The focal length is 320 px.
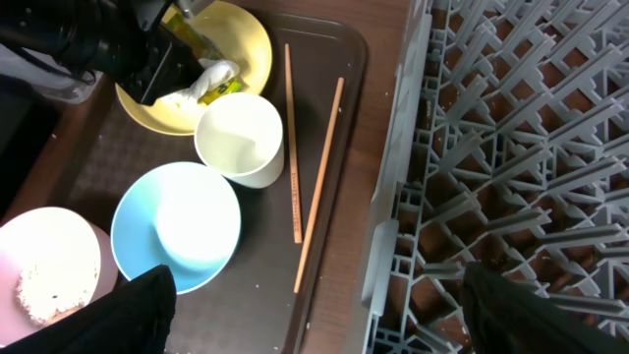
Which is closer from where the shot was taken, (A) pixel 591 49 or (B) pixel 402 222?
(B) pixel 402 222

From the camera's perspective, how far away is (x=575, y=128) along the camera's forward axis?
0.295 meters

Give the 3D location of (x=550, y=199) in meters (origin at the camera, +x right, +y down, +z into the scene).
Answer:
(0.236, 0.023, 0.312)

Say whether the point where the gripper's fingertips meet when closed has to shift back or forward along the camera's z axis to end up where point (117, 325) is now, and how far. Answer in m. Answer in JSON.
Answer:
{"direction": "back", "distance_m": 0.026}

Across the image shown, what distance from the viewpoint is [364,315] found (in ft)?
0.745

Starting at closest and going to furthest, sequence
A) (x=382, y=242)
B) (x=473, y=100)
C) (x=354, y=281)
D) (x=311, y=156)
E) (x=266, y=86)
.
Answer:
1. (x=382, y=242)
2. (x=473, y=100)
3. (x=354, y=281)
4. (x=311, y=156)
5. (x=266, y=86)

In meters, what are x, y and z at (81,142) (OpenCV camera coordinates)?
(-0.269, -0.039, 0.369)

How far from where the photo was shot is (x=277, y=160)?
285 mm

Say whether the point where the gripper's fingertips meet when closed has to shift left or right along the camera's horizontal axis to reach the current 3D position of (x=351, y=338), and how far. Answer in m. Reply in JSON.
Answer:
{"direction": "right", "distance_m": 0.034}

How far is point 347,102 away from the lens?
1.197 feet

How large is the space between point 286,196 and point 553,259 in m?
0.266

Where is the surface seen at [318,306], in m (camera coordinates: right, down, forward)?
(0.007, 0.126, 0.308)

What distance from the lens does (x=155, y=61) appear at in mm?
275

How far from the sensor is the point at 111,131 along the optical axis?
37.2 centimetres

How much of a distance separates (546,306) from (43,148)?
475 millimetres

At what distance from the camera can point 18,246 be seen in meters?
0.306

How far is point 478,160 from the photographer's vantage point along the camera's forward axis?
0.326m

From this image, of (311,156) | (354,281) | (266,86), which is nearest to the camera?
(354,281)

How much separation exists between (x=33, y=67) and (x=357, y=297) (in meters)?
0.419

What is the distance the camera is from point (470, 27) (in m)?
0.345

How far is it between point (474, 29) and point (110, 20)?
364mm

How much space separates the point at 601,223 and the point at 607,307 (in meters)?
0.114

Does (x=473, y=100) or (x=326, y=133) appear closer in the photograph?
(x=473, y=100)

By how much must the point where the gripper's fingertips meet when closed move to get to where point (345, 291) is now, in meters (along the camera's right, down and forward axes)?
(0.034, 0.078, 0.216)

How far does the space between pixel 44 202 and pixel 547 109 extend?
56.2cm

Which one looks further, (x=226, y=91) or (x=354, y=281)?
(x=226, y=91)

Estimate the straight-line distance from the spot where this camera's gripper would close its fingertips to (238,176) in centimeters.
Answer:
18.0
